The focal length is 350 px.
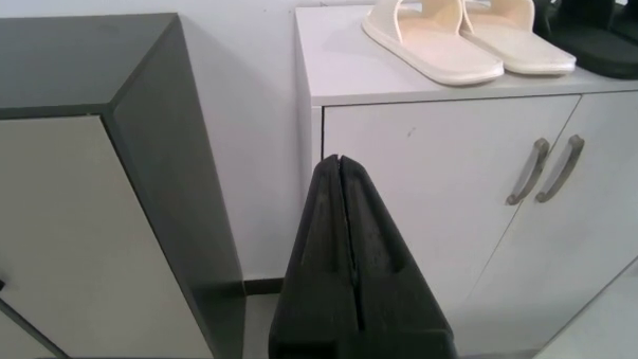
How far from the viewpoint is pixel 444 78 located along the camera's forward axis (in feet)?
1.136

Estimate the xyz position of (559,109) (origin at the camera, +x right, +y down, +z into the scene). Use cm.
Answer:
(25.4, -7.4, 36.7)

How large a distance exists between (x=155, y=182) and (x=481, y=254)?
47.2 cm

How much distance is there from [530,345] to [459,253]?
46.9 cm

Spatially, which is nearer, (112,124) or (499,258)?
(112,124)

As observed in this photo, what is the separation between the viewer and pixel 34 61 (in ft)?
1.306

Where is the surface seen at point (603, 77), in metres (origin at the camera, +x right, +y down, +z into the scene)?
(0.296, -0.106, 0.363)

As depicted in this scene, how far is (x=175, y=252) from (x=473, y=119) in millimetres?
418

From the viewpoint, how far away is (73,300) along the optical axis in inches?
19.84

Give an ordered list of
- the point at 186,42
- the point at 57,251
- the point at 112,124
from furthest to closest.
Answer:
1. the point at 186,42
2. the point at 57,251
3. the point at 112,124

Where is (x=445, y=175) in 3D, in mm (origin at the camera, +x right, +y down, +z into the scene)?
(150, -5, 411)

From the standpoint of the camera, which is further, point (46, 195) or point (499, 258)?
point (499, 258)

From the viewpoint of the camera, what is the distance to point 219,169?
0.741 meters

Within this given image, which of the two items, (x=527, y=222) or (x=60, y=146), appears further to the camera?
(x=527, y=222)

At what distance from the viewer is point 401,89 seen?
345 mm

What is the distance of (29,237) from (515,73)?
601mm

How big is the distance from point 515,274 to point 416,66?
405 millimetres

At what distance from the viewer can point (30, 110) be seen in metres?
0.323

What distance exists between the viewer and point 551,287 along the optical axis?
2.002 ft

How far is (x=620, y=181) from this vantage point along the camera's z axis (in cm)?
44.4

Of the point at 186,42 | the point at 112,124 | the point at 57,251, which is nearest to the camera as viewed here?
the point at 112,124

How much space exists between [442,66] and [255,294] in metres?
0.876

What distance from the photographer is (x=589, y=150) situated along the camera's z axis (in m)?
0.406
